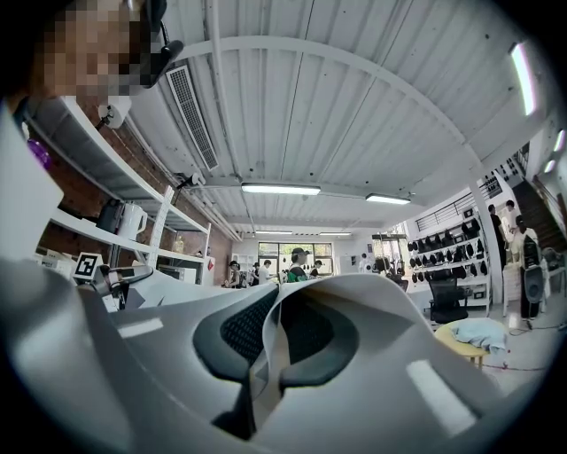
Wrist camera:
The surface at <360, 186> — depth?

251 centimetres

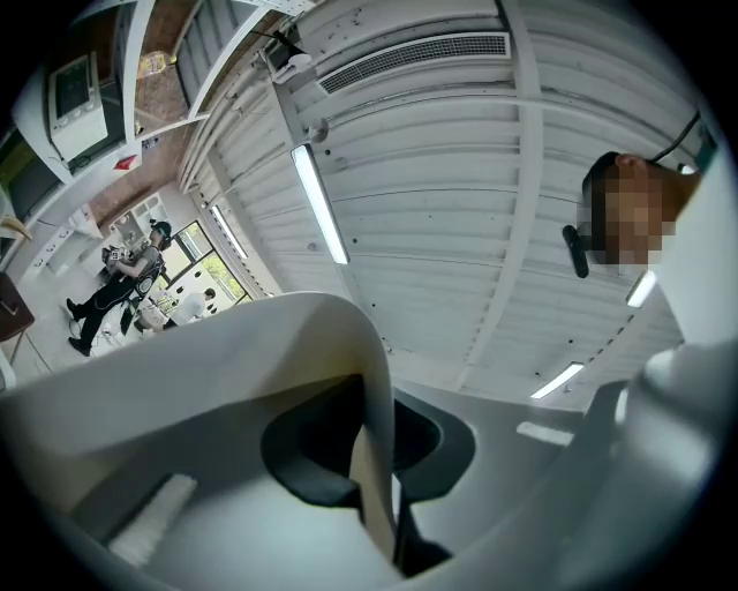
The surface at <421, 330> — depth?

278 centimetres

